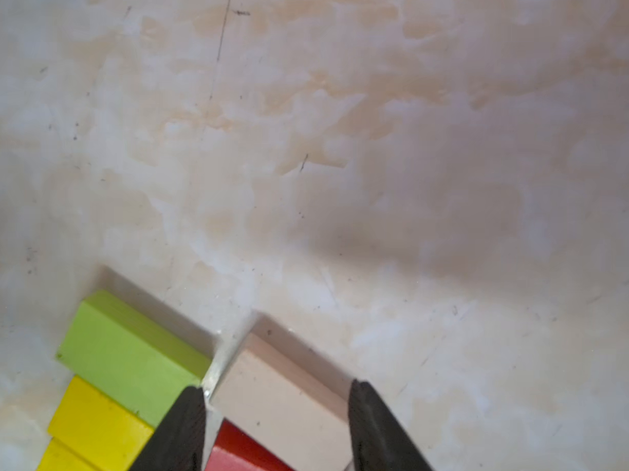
Question: How far are the table at pixel (407, 230) and the spot at pixel (235, 76) from each other?
Answer: 0.094 meters

Question: How far does the table at pixel (407, 230) lie from the point of view of this shot?
Answer: 0.151 meters

Question: Based on this photo, what's the distance between the spot at pixel (44, 172) and the spot at pixel (452, 230)?
Answer: 0.182 meters

Question: Where along the depth axis is the spot at pixel (235, 76), counting from the camera?
Answer: 0.139 meters

Question: Say the depth of the spot at pixel (122, 23).
Answer: 0.135 meters

Question: From the camera, how far is the spot at pixel (390, 208)?
Answer: 0.149 meters

Question: Distance of the spot at pixel (44, 172) from the lens?
Answer: 0.145 meters

